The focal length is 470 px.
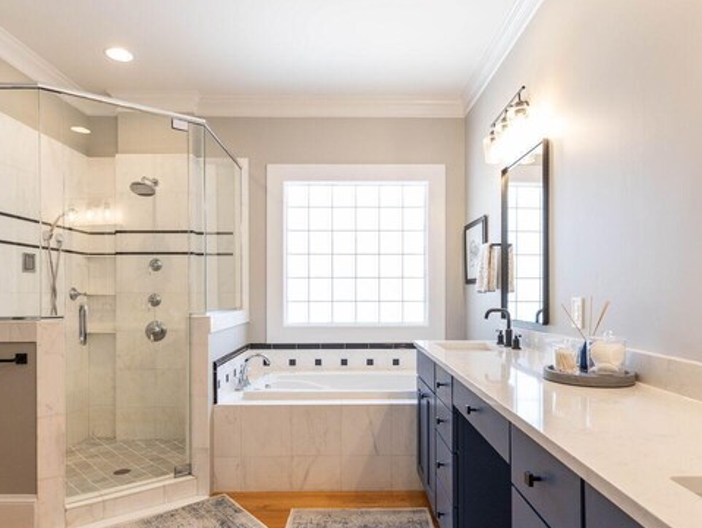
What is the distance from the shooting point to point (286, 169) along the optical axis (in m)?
3.67

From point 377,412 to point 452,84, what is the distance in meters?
2.31

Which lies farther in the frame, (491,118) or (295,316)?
(295,316)

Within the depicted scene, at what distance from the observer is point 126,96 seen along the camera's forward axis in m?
3.58

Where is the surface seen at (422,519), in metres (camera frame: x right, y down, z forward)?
(0.36, 1.30, 2.29)

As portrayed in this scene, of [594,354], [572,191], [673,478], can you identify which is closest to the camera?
[673,478]

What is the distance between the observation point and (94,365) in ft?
9.77

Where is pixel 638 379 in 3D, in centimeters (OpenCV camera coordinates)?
(91, 36, 144)

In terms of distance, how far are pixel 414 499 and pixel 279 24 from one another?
274 centimetres

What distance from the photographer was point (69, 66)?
126 inches

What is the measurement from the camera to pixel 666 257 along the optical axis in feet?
4.42

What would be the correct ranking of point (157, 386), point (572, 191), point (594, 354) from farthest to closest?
point (157, 386)
point (572, 191)
point (594, 354)

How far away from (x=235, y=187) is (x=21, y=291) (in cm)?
158

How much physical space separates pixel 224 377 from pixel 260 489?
69 centimetres

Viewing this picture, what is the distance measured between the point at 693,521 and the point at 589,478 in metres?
0.19

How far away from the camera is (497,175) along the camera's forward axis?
2.87 metres

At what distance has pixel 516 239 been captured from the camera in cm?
253

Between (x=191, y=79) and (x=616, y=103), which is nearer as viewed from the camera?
(x=616, y=103)

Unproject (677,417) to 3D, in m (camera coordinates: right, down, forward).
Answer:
(0.76, 0.36, 1.05)

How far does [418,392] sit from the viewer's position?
8.74ft

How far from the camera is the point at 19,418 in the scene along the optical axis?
7.25ft

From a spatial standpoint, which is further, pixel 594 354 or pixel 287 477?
pixel 287 477

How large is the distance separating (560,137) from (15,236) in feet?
9.23
